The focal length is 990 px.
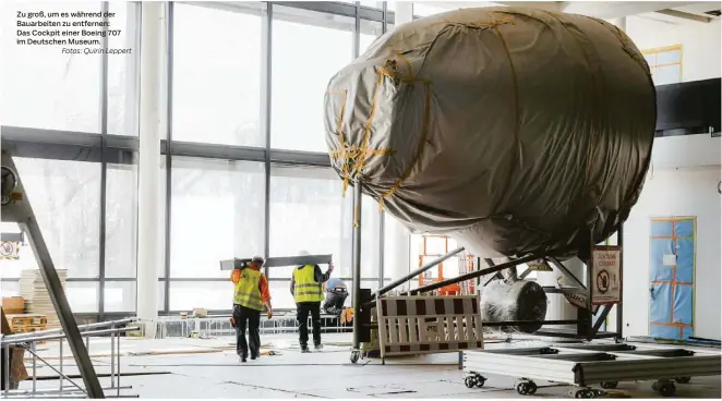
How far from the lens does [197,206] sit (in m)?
25.3

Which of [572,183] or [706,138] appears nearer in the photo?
[572,183]

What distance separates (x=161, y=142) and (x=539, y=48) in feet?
50.5

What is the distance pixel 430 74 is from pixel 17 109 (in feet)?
50.7

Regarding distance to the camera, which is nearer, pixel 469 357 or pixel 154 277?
pixel 469 357

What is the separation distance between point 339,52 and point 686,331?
13065mm

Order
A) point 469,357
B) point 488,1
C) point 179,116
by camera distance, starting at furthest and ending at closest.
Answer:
point 179,116 > point 488,1 > point 469,357

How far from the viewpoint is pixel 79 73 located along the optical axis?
935 inches

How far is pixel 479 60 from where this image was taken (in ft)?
34.0

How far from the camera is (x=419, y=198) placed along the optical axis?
10.5m

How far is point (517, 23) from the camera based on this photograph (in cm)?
1108

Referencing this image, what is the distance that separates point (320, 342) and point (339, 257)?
27.6 ft

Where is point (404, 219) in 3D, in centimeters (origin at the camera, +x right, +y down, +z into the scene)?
(48, 21, 1110)

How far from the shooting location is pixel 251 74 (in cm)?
2645

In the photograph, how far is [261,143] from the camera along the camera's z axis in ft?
86.5

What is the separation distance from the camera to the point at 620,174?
11789 millimetres

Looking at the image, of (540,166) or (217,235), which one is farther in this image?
(217,235)

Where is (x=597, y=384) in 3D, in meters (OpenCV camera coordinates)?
(2.98, 2.32, 12.55)

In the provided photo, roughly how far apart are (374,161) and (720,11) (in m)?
13.2

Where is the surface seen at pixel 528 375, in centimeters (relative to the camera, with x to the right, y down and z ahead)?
(202, 211, 1202)

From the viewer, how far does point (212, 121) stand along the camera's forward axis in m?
25.7

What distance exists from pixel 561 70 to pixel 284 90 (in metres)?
16.7

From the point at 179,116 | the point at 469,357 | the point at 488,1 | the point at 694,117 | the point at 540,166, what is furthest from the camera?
the point at 179,116
